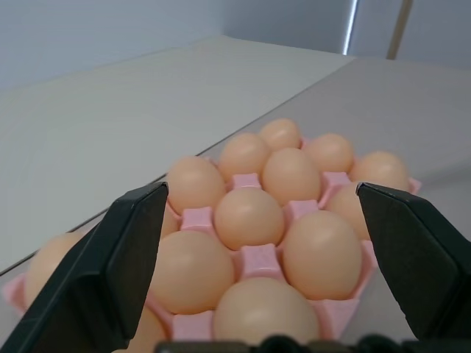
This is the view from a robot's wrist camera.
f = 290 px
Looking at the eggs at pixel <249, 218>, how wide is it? 39 mm
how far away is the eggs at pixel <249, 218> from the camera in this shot 154 mm
